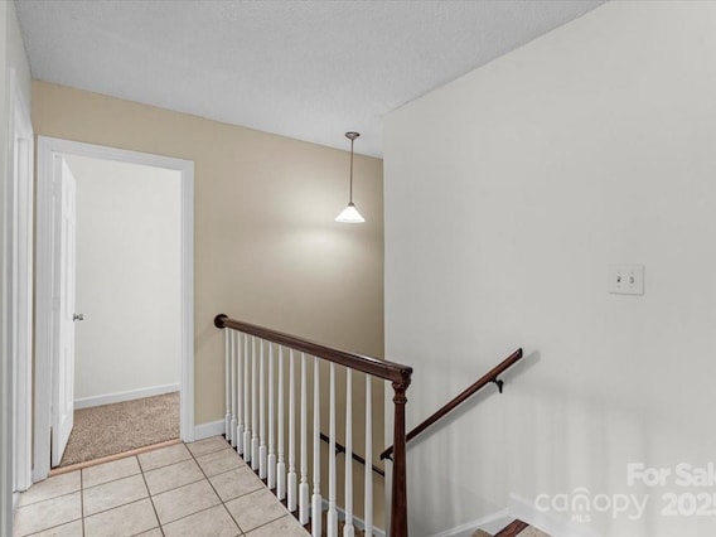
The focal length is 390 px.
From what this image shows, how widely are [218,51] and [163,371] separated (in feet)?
10.5

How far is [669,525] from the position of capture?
1515 mm

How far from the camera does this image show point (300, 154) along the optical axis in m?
3.34

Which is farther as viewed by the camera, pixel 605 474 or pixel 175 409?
pixel 175 409

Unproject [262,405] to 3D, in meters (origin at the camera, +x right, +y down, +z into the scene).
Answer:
(-0.57, 0.81, 2.34)

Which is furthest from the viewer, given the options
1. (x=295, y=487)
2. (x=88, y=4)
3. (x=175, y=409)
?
(x=175, y=409)

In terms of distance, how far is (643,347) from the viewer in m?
1.58

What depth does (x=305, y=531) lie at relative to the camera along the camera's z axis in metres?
1.82

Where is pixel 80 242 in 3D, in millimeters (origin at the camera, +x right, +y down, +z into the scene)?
(-2534, -236, 3570)

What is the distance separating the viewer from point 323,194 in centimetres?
349

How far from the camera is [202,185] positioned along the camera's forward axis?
9.19 ft

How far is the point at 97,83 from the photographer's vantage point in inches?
91.1

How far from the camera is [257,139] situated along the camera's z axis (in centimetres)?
310

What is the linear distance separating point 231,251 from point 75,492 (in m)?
1.66

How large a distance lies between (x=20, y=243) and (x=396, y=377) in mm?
1946

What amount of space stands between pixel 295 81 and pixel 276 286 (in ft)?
5.03

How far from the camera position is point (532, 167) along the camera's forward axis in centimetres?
196

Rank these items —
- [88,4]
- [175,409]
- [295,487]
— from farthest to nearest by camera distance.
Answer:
[175,409], [295,487], [88,4]

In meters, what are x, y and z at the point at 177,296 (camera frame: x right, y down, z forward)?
(-1.91, 0.30, 4.15)

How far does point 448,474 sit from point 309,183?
241 centimetres

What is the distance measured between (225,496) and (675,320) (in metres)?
2.22

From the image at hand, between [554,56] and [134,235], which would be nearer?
[554,56]

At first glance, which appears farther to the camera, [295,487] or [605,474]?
[295,487]
